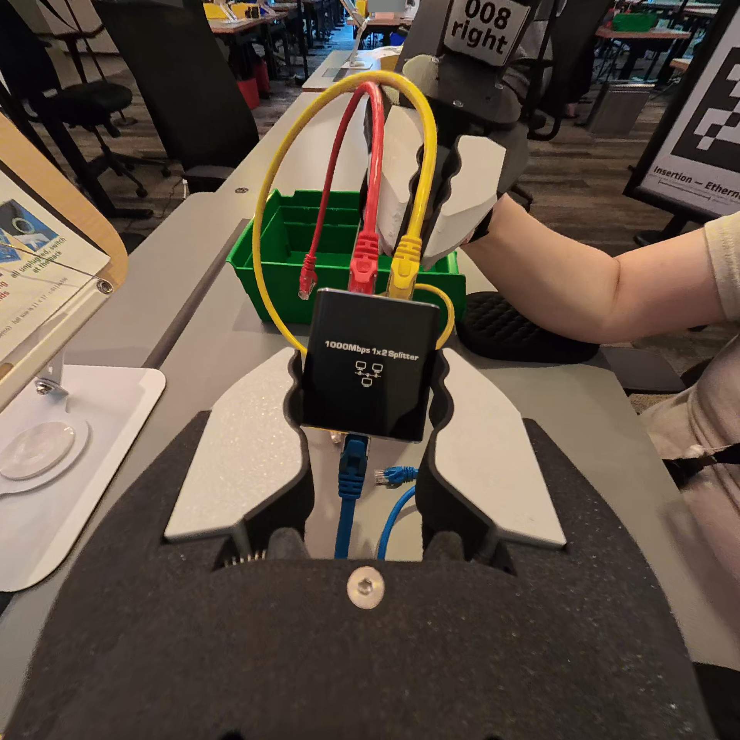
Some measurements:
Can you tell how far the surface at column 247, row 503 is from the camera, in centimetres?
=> 6.5 centimetres
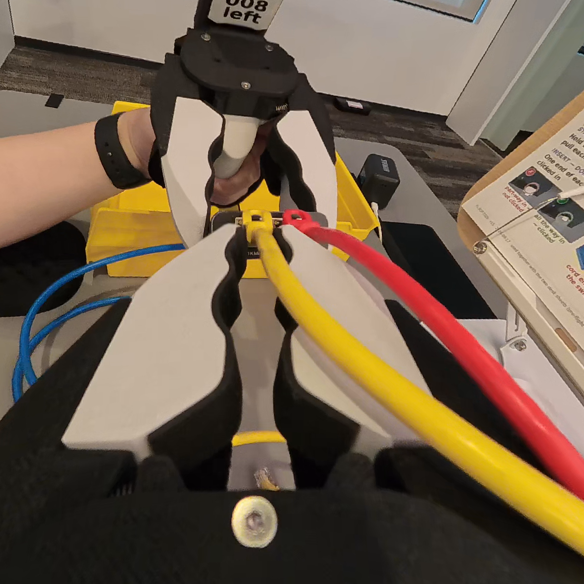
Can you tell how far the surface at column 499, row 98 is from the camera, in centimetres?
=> 293.7 centimetres
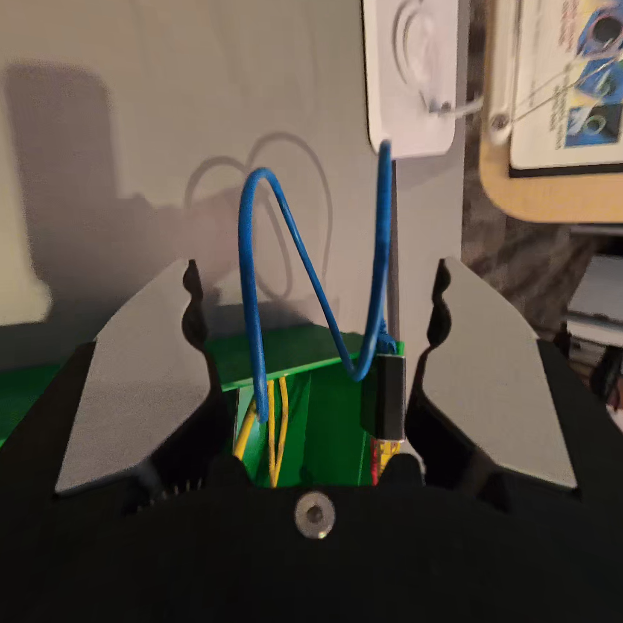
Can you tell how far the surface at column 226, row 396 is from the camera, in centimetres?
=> 29.0 centimetres
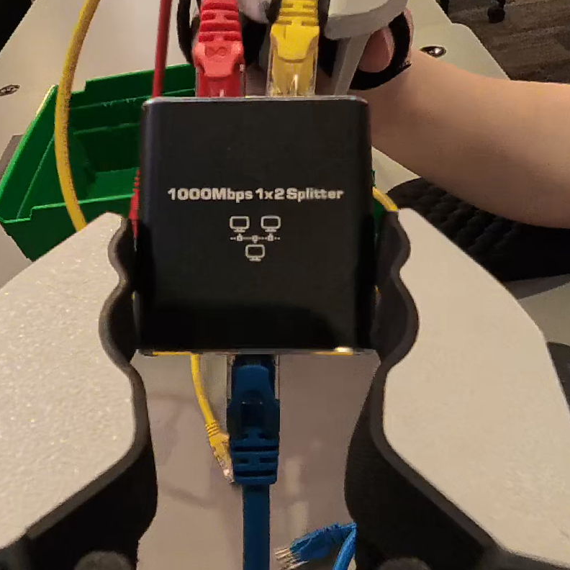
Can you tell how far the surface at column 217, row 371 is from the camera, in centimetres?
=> 42.2 centimetres
